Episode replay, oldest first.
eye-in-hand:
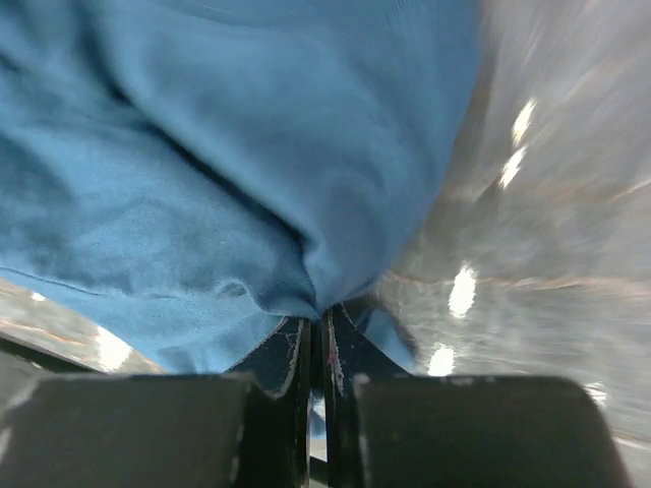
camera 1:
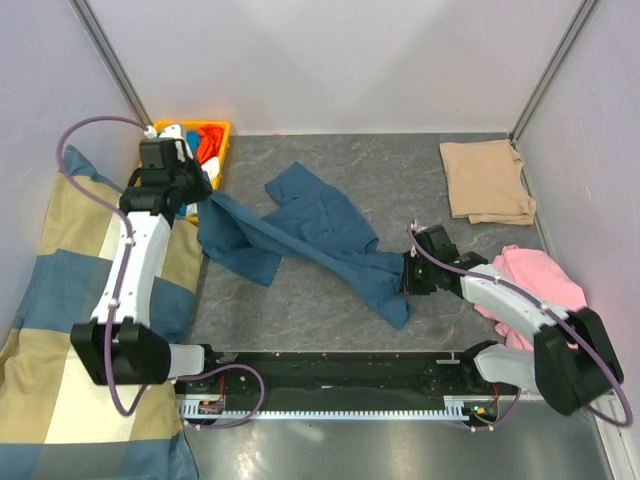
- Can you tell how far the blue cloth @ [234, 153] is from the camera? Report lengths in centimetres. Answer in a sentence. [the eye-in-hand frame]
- The camera is 12.8cm from the blue cloth @ [234, 153].
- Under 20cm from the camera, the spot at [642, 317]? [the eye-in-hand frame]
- yes
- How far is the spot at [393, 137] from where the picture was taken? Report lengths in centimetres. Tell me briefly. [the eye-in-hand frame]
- Looks like 12.5cm.
